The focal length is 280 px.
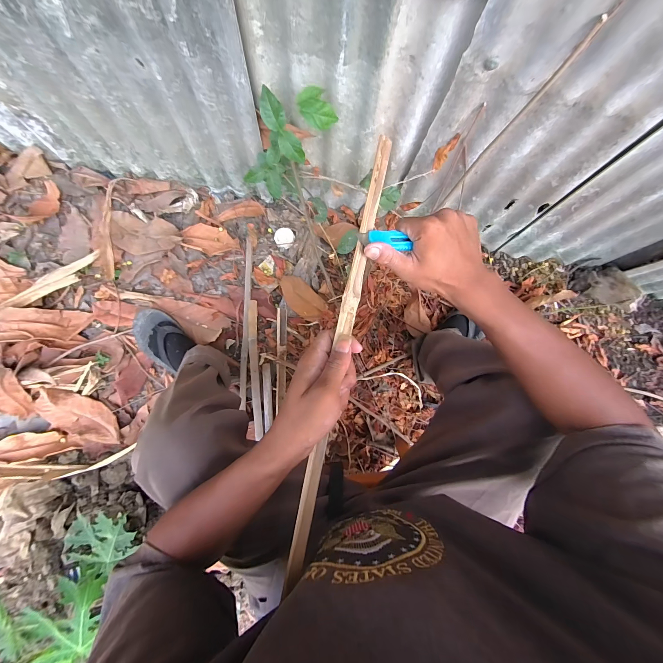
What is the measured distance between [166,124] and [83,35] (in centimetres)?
16.3

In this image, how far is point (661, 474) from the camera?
0.24 m

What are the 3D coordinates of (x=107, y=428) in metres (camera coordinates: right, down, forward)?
(-0.580, 0.251, 0.733)

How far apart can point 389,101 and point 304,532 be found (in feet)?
2.27

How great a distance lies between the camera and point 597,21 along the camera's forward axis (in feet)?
1.21

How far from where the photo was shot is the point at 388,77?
491mm

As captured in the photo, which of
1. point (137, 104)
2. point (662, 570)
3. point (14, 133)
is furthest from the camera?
point (14, 133)

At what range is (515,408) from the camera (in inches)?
14.40

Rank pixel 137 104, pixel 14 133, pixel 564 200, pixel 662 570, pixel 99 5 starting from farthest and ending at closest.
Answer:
pixel 14 133 > pixel 564 200 > pixel 137 104 > pixel 99 5 > pixel 662 570

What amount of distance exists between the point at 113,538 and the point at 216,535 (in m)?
0.36

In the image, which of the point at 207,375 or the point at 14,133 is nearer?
the point at 207,375

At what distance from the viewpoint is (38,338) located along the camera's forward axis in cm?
72.3

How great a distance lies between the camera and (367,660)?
199 millimetres

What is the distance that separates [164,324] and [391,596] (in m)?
0.77

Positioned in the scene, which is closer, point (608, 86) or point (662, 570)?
point (662, 570)

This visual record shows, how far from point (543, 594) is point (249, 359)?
664mm

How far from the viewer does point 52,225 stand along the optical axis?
811 mm

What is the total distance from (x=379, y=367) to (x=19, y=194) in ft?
3.80

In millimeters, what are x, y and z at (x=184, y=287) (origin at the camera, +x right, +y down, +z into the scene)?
(-418, -126, 805)

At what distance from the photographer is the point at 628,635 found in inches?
6.94

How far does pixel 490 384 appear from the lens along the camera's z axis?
415 millimetres

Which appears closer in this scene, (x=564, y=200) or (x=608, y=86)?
(x=608, y=86)

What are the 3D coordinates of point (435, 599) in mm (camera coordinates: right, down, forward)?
(83, 213, 224)
